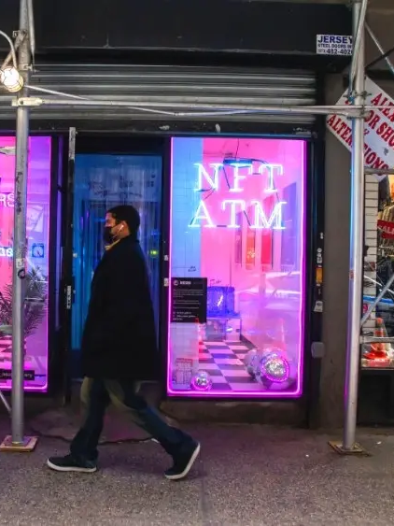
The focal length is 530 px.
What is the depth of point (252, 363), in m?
5.561
